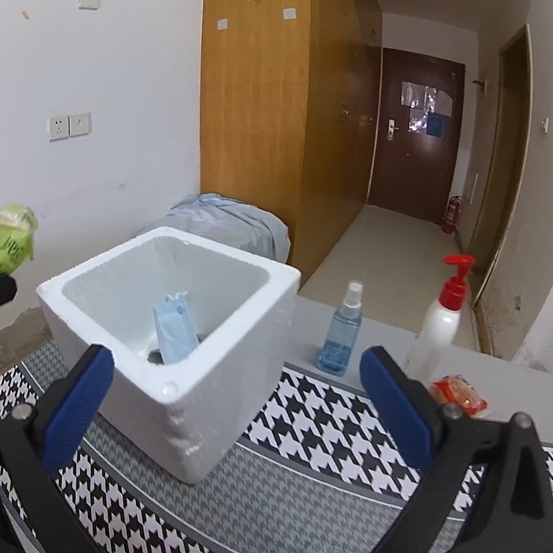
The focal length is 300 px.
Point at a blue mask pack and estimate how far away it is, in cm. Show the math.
Location: (175, 331)
Endpoints: (155, 334), (193, 323)
Span in pixels = √((193 − 155)² + (334 − 323)²) = 40 px
Physical span ≈ 4.2 cm
Depth = focal length × physical span ÷ span in pixels = 300 × 4.2 ÷ 40 = 31.5 cm
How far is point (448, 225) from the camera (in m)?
2.788
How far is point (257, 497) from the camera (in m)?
0.214
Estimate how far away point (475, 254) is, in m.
2.027
